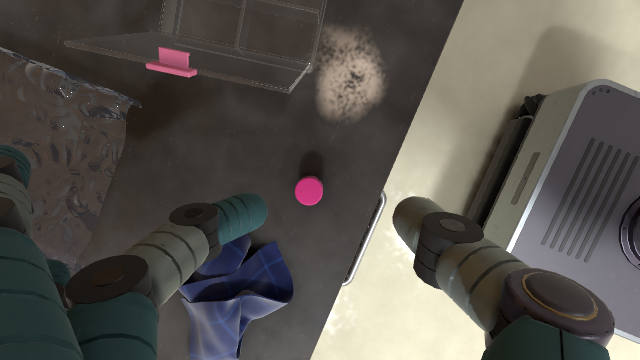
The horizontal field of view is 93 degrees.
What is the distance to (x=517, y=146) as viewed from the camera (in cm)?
86.1

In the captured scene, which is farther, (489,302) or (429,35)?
(429,35)

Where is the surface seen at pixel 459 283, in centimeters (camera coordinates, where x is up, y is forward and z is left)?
(-4.7, 14.0, -6.4)

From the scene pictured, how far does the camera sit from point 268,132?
0.937 ft

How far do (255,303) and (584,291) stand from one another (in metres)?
0.242

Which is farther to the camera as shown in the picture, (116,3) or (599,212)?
(599,212)

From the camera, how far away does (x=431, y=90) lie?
96.4cm

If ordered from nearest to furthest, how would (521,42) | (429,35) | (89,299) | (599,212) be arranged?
(89,299), (429,35), (599,212), (521,42)

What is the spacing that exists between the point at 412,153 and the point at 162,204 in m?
0.828

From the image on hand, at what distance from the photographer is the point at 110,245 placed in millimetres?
296

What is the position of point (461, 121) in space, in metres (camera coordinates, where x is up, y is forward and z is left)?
(0.186, 0.970, -0.450)

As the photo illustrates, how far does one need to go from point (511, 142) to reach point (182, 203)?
35.30 inches

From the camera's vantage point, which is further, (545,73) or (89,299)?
(545,73)

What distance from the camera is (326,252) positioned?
294mm

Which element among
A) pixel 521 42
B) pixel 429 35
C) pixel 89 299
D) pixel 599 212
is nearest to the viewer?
pixel 89 299

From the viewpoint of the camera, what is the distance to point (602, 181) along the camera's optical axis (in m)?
0.703

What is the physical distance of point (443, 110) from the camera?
968 millimetres

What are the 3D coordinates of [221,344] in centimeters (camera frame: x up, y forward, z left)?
(-14.5, 26.8, 8.7)

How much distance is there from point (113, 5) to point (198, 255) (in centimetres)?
26.5

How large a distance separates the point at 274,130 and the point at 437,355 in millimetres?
1078

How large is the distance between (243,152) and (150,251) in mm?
162

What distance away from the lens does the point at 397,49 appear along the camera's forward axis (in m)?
0.278

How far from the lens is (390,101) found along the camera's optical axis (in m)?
0.282
